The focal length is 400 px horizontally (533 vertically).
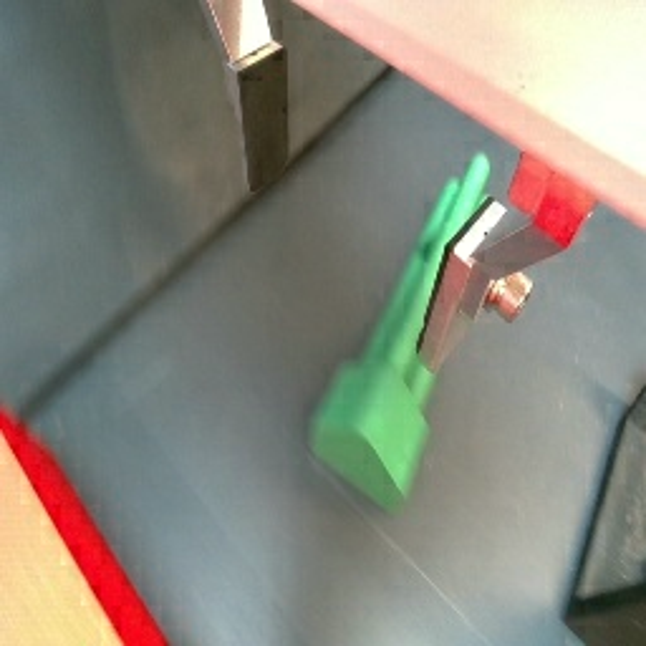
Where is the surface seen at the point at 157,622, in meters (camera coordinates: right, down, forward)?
(-0.058, 0.082, 0.144)

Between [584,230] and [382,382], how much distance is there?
0.176m

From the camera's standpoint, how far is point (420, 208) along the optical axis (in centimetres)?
24.1

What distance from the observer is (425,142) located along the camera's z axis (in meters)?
0.269

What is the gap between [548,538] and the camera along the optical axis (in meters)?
0.161

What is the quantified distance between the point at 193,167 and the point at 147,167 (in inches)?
0.92

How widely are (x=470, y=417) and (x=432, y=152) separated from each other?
144 millimetres

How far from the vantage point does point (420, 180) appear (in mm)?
252

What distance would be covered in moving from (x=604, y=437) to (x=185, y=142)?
0.231 metres

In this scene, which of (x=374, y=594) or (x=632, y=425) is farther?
(x=632, y=425)

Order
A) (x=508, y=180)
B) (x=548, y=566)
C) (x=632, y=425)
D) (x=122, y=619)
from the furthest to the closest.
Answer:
(x=508, y=180), (x=632, y=425), (x=548, y=566), (x=122, y=619)

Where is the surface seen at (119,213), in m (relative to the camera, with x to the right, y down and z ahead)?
(-0.094, -0.041, 0.189)

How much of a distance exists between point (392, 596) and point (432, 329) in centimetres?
8.0

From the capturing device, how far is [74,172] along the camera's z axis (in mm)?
177

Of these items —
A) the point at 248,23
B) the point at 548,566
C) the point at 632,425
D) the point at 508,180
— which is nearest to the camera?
the point at 248,23

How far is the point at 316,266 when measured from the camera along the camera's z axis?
219 mm

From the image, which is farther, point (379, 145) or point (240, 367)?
point (379, 145)

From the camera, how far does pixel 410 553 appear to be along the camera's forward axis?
0.157 metres

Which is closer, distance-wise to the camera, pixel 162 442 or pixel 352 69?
pixel 162 442

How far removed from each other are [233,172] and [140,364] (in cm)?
9.3

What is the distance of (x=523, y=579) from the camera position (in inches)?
6.08

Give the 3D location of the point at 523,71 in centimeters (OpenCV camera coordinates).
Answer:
(3.3, -3.0, 6.2)

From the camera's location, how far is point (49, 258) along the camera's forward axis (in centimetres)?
17.3
